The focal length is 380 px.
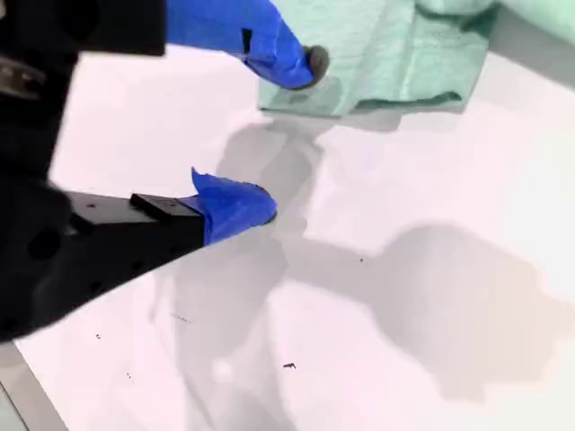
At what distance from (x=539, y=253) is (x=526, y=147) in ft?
0.107

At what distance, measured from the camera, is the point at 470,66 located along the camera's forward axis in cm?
11.8

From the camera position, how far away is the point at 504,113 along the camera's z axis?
0.371 feet

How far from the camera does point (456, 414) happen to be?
11.8 cm

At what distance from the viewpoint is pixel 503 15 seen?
0.372 ft

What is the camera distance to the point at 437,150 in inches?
4.87

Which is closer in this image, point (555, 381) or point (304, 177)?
point (555, 381)

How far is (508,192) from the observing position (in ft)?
0.369

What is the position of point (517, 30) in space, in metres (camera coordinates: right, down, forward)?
(0.059, -0.055, 0.112)

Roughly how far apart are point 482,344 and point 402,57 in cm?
10.0

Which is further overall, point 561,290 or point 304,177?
point 304,177

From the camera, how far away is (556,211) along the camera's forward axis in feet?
0.347

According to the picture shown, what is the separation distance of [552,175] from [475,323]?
0.169 feet

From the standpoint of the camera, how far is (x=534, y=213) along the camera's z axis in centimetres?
10.9

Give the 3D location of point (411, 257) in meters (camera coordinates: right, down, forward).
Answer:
(0.035, 0.018, 0.128)

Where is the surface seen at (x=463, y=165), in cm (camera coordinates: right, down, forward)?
(4.8, -1.4, 11.9)

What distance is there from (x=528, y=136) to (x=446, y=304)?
6.0 cm

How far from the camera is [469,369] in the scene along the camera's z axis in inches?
4.67

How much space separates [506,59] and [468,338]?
0.091 metres
